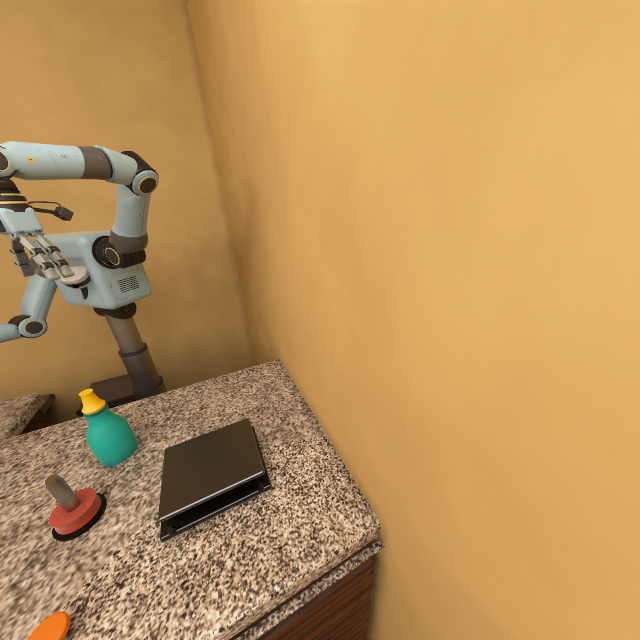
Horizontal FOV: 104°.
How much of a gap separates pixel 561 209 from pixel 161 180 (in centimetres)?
210.0

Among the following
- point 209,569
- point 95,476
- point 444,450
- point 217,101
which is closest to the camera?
point 444,450

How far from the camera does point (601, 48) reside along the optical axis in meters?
0.16

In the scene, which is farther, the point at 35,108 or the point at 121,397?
the point at 121,397

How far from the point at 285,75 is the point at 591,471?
2.658 ft

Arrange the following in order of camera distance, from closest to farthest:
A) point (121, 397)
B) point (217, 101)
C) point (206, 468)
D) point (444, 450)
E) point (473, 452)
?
point (473, 452), point (444, 450), point (206, 468), point (217, 101), point (121, 397)

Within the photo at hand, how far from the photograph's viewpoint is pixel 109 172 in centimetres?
64.1

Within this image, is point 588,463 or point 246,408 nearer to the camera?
point 588,463

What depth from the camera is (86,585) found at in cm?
54.1

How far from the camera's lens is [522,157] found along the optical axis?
0.675 feet

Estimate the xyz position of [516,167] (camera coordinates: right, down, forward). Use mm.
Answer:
(168, -130, 211)

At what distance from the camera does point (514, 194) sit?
217 millimetres

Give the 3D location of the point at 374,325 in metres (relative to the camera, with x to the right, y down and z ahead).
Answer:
(0.100, 0.010, 0.453)

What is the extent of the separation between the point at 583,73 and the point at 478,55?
3.63 inches

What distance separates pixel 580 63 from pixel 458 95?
9.5 centimetres

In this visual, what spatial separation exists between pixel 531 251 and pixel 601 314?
68 mm

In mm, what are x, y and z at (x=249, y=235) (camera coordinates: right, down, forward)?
(-369, -443, 1294)

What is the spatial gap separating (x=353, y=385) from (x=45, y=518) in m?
0.90

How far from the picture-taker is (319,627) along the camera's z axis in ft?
2.14

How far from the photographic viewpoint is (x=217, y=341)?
7.310ft

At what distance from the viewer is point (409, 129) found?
0.30 meters

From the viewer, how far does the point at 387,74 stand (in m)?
0.31

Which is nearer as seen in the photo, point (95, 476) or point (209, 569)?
point (209, 569)
